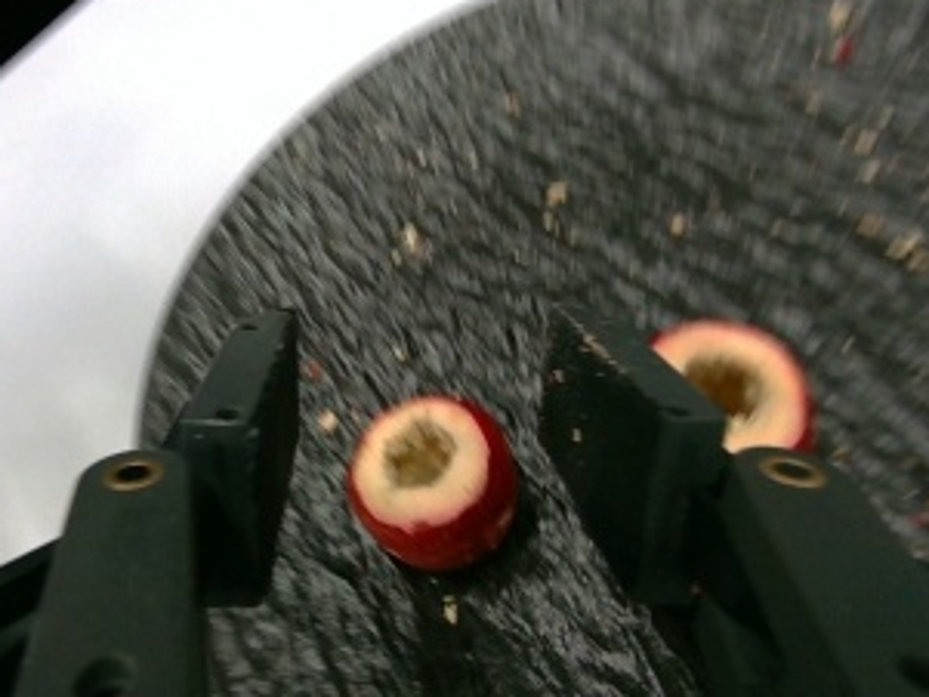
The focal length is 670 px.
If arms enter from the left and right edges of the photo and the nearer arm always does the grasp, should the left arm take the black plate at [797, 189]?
no
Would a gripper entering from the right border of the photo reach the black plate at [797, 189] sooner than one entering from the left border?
yes
